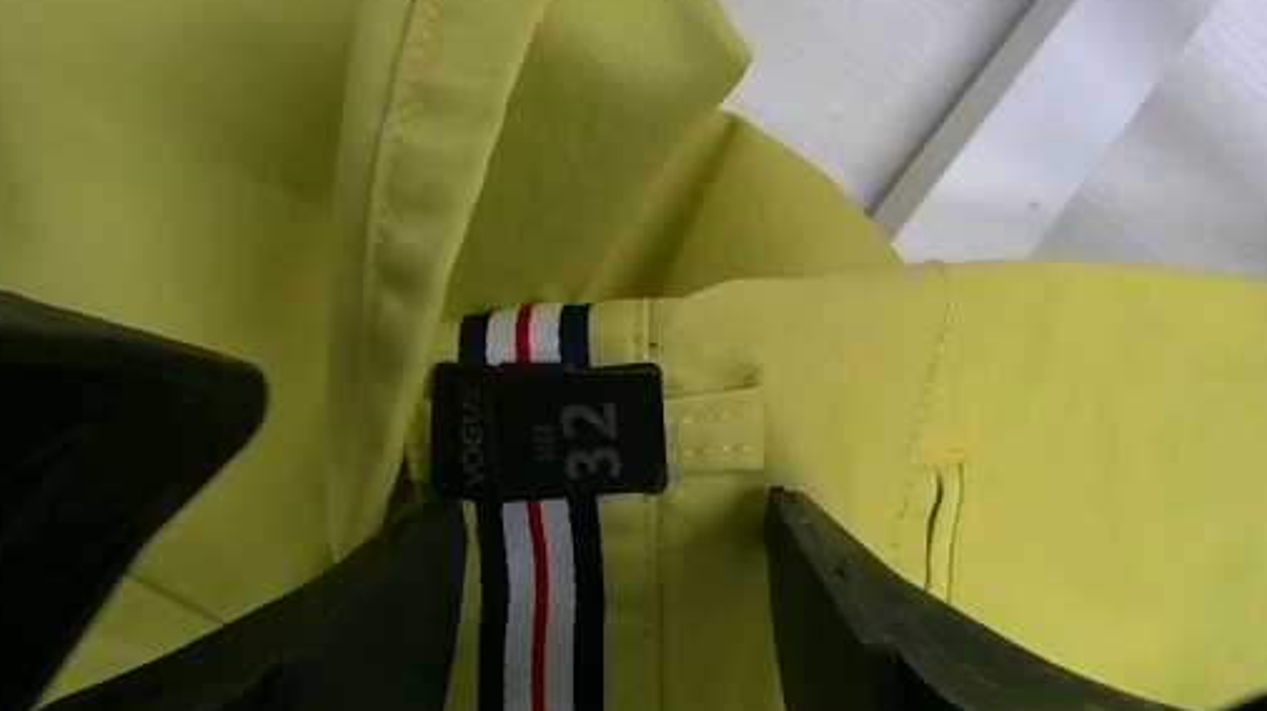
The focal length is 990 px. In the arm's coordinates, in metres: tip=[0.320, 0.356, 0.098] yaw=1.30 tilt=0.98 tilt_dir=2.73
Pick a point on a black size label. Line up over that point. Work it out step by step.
Black size label: at (549, 434)
Where the gripper would land: (614, 518)
Error right in the picture: about -0.011 m
Error up in the picture: about 0.011 m
Picture right, in the arm's axes = (cos(yaw), sin(yaw)) = (cos(1.30), sin(1.30)) = (0.267, 0.964)
Picture up, in the arm's axes = (-sin(yaw), cos(yaw)) = (-0.964, 0.267)
Move = error right * picture right + error up * picture up = -0.011 * (0.267, 0.964) + 0.011 * (-0.964, 0.267) = (-0.014, -0.008) m
Target = tip + move = (0.320, 0.356) + (-0.014, -0.008) = (0.306, 0.348) m
Length of the move = sqrt((-0.014)^2 + (-0.008)^2) = 0.016 m
Lined up before the move (within 0.02 m)? 0.016 < 0.02, so yes
